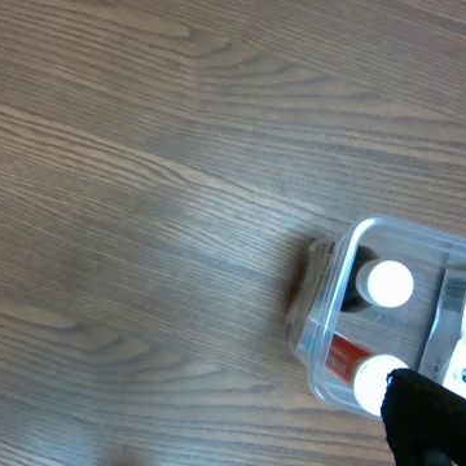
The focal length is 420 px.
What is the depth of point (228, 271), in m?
0.373
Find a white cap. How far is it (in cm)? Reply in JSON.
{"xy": [368, 381], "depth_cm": 23.4}
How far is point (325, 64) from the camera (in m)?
0.386
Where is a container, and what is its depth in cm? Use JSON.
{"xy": [414, 330], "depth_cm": 37.8}
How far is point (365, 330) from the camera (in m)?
0.376
